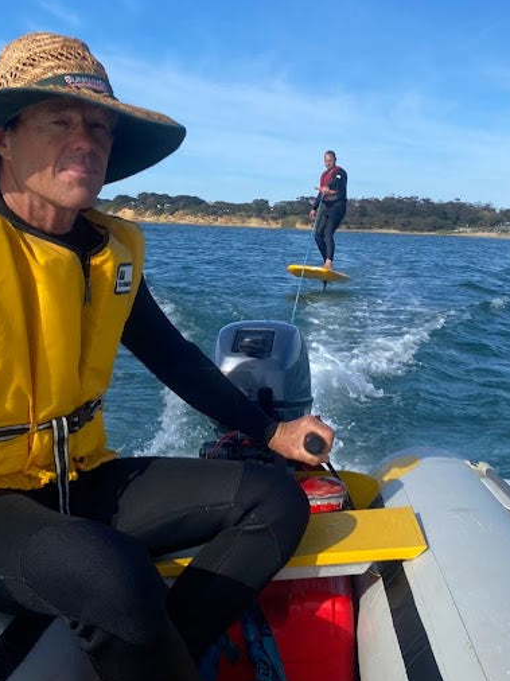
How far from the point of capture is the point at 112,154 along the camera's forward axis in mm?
2025

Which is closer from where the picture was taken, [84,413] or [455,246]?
[84,413]

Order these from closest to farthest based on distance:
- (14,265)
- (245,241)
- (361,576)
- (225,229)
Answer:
(14,265) → (361,576) → (245,241) → (225,229)

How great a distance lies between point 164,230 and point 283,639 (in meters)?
49.8

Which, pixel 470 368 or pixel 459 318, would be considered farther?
pixel 459 318

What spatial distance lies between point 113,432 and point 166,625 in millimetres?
4460

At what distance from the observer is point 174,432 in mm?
5830

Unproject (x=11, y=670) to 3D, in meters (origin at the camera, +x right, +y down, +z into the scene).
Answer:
(-0.48, 0.65, 1.58)

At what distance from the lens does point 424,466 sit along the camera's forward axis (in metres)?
2.63

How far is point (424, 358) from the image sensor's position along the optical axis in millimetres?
8376

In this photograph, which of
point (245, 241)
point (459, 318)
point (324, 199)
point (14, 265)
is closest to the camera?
point (14, 265)

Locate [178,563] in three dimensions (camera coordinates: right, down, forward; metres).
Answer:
(-0.18, 0.54, 1.88)

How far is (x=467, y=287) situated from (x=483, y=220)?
6401cm

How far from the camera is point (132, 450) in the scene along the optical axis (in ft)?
17.9

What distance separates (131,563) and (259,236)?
160 feet

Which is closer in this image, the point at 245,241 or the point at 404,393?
the point at 404,393

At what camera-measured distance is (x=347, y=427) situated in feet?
19.7

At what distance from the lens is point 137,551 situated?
1501 mm

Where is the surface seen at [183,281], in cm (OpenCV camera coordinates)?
(-127, -107, 1333)

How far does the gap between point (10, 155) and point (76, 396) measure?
58cm

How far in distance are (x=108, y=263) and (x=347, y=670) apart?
1.22 m

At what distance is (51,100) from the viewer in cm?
163

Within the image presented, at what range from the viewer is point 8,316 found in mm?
1606
